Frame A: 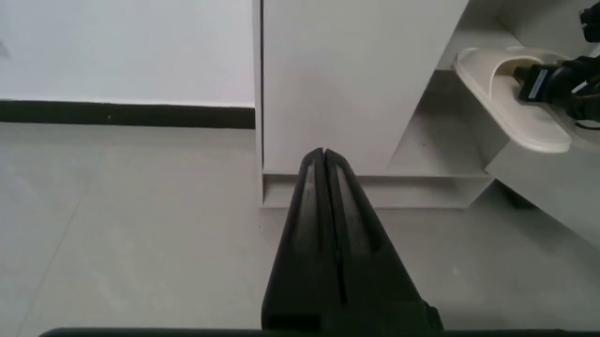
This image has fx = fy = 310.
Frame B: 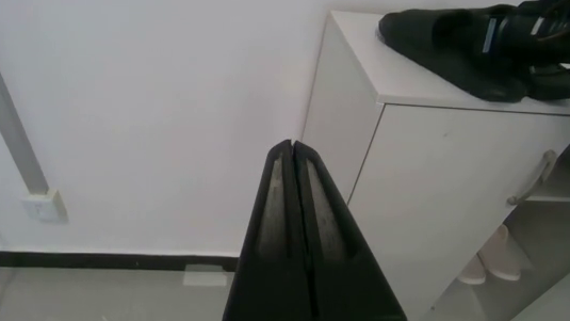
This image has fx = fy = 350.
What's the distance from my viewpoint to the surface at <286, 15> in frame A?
12.8 in.
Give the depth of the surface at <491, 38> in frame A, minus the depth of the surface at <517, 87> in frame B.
6.3 in.
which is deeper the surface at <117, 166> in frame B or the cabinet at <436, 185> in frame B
The surface at <117, 166> in frame B.
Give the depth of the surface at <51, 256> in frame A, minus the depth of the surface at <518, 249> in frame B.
-6.8 in.
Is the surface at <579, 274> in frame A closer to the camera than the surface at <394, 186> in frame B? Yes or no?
No.
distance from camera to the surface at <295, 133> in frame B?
25.2 in.
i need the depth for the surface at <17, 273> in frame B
30.7 in.
